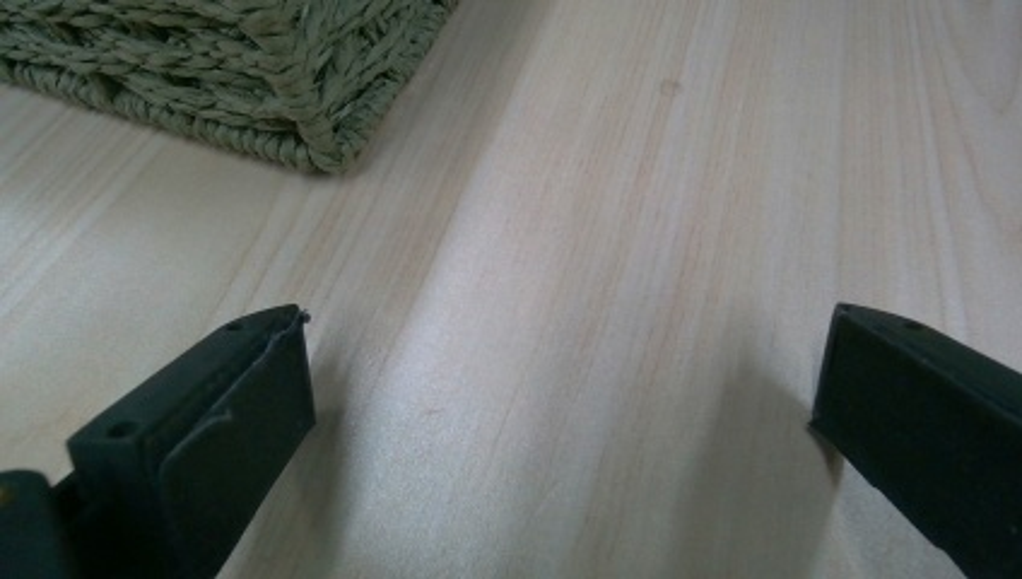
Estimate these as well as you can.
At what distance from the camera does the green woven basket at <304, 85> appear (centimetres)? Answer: 10.1 cm
